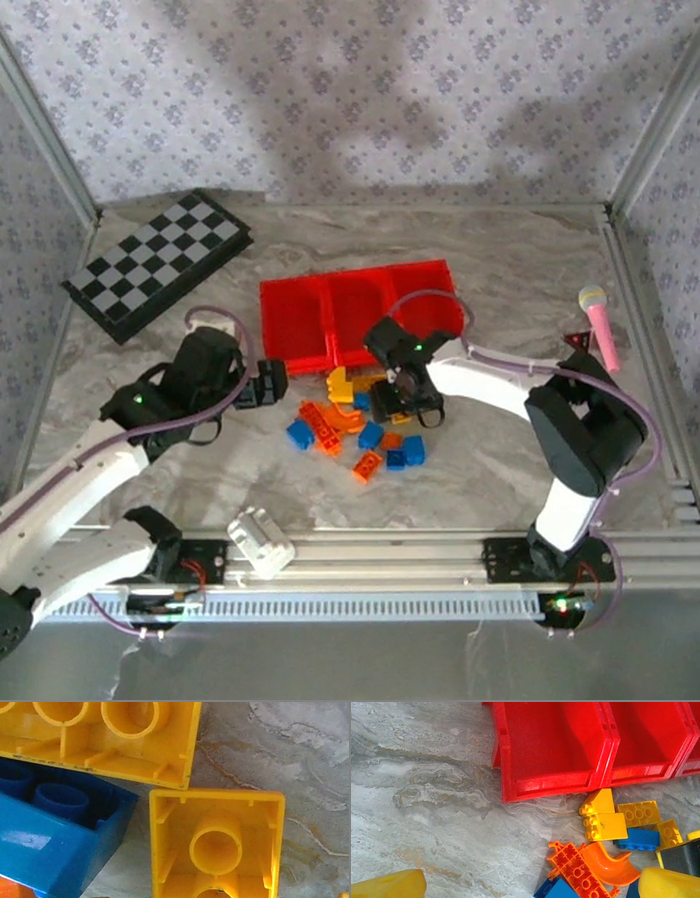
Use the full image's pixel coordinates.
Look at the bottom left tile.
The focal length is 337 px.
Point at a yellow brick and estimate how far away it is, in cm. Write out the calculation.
Pixel: (215, 879)
Edges: (152, 889), (277, 889)
Size in the image = 277 - 152 = 125 px
Physical size: about 3.1 cm
Distance = focal length * physical size / size in the image = 337 * 3.1 / 125 = 8.4 cm
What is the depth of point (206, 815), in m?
0.087
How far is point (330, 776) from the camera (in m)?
0.099
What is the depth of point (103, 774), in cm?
7.7
